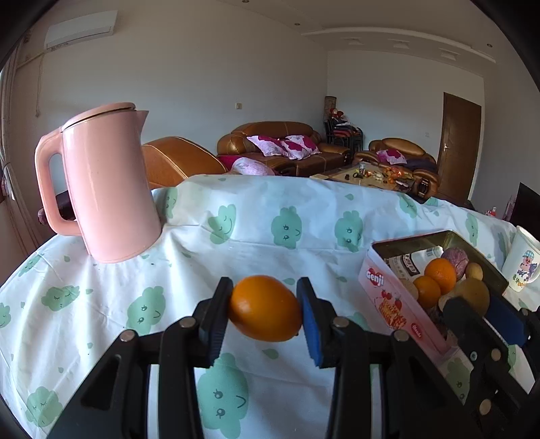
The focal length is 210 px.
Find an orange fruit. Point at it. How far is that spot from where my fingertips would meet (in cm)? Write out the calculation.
Where the fingertips would meet: pixel (263, 284), depth ≈ 13.1 cm
Orange fruit: pixel (265, 311), depth ≈ 9.1 cm
Ahead = object depth - fingertip depth = 9.1 - 13.1 = -4.0 cm
Right of the fingertips ≈ 0.1 cm
Down from the fingertips ≈ 0.3 cm
Distance = √(ahead² + right² + down²) = √((-4.0)² + 0.1² + 0.3²) = 4.0 cm
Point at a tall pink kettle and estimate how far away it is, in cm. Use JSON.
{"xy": [98, 144], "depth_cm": 17.4}
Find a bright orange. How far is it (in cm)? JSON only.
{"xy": [428, 288], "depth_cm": 16.0}
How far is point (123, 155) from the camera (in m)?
0.210
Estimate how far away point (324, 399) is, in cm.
10.9
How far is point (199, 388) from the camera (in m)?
0.117
